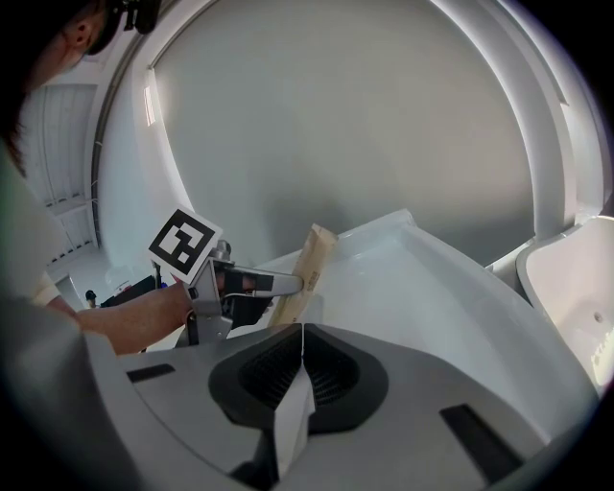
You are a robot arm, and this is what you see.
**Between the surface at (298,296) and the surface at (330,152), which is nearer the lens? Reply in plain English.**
Looking at the surface at (330,152) and the surface at (298,296), what sits nearer the lens is the surface at (298,296).

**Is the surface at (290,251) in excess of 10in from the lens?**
yes

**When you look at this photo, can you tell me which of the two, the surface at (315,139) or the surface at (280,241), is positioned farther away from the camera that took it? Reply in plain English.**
In this photo, of the surface at (315,139) and the surface at (280,241), the more distant one is the surface at (280,241).

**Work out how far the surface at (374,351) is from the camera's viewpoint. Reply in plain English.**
The image puts the surface at (374,351) at a depth of 2.5in.

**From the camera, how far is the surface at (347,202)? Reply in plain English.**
In camera coordinates, the surface at (347,202) has a depth of 17.1in.

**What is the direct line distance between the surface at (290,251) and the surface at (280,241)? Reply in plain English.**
Going straight from the surface at (290,251) to the surface at (280,241) covers 2.1in.

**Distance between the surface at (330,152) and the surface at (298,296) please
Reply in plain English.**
The surface at (298,296) lies at a distance from the surface at (330,152) of about 16.2in.

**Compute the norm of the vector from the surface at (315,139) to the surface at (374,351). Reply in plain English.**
Measured point to point, the surface at (315,139) and the surface at (374,351) are 19.8in apart.

